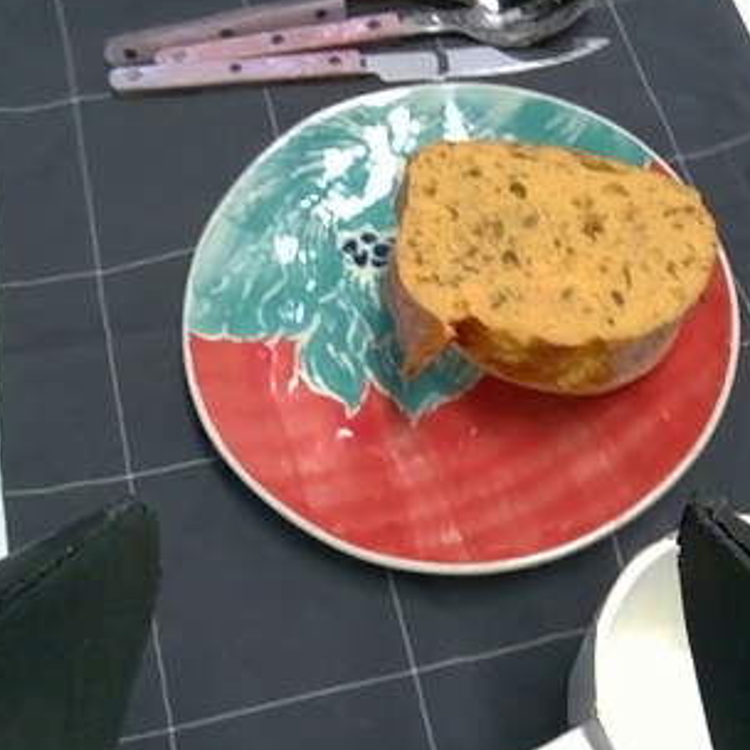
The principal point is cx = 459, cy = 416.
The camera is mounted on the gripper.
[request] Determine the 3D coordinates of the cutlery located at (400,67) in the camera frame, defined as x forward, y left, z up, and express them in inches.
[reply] (17.8, 1.1, 6.5)
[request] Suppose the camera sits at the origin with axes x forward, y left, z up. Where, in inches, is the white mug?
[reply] (9.4, -1.5, -3.0)
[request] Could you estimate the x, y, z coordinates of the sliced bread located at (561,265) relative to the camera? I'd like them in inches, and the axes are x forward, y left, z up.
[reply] (13.2, -1.4, 2.1)
